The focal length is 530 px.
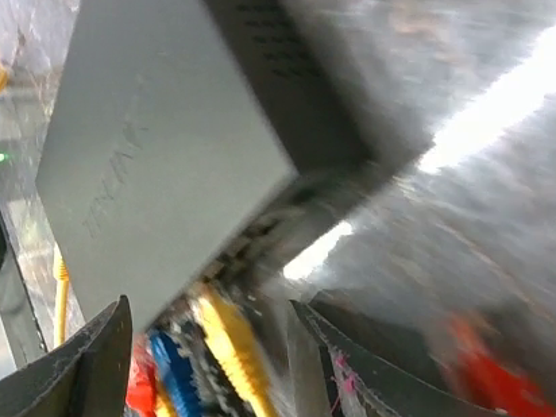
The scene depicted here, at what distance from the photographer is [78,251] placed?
219 mm

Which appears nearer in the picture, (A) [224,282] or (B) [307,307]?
(B) [307,307]

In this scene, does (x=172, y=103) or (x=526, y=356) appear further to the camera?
(x=172, y=103)

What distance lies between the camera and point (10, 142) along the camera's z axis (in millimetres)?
366

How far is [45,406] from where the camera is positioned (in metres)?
0.07

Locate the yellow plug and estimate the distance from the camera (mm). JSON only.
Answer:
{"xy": [228, 329], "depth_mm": 159}

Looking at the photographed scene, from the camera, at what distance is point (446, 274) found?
11.5cm

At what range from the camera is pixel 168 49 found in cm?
13.6

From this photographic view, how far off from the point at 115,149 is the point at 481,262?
0.12 meters

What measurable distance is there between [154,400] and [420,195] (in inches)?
5.07

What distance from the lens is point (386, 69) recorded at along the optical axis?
0.386ft

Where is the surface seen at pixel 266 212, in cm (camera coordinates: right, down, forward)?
(-0.3, 0.1, 12.4)

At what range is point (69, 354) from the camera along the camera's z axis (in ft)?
0.32

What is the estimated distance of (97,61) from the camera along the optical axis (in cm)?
16.9

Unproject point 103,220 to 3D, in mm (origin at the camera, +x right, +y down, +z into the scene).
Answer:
(-65, 4, 190)

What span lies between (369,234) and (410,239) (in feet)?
0.04

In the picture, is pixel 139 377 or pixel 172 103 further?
pixel 139 377

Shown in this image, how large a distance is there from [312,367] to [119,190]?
0.10 meters
